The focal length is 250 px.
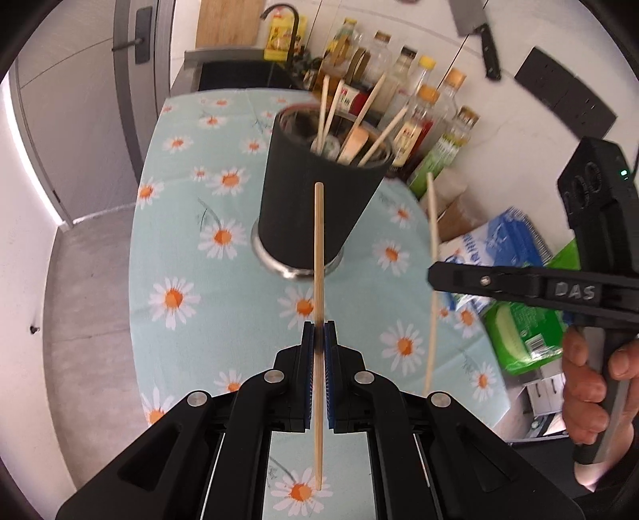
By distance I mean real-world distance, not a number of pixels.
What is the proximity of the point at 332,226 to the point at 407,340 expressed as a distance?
177 mm

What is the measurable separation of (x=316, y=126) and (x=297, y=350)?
21.9 centimetres

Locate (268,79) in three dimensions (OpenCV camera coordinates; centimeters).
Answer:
(-22.4, -80.9, 82.1)

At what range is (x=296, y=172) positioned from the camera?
0.18 meters

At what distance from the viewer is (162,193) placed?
298mm

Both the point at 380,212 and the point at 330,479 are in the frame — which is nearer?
the point at 330,479

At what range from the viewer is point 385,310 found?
0.30 m

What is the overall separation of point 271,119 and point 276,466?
0.59 metres

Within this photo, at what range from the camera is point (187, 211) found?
0.30m

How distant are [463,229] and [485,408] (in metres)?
0.29

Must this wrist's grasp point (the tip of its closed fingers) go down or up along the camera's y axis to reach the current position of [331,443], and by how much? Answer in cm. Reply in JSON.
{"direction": "down", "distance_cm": 14.6}

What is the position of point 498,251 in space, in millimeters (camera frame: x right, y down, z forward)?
(270, -25, 305)

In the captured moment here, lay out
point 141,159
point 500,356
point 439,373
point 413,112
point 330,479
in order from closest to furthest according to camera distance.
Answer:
1. point 330,479
2. point 439,373
3. point 500,356
4. point 413,112
5. point 141,159

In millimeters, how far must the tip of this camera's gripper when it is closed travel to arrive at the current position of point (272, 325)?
139

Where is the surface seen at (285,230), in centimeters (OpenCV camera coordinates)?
(-3.4, -3.6, 23.5)

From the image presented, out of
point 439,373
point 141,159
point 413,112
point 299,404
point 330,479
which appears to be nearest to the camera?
point 299,404

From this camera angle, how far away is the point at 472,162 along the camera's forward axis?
0.36 m

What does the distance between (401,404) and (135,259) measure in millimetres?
313

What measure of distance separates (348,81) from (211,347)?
0.59m

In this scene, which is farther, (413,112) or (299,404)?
(413,112)

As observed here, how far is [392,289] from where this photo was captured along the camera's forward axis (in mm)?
322

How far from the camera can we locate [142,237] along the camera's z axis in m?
0.26

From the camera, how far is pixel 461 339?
1.024ft

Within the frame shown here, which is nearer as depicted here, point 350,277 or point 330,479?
point 330,479

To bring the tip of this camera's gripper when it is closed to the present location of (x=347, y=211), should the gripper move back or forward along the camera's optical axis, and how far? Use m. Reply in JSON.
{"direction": "forward", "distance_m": 0.080}

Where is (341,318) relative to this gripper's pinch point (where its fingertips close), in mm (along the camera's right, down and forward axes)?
(24, 25, 152)

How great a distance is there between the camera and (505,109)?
0.26 m
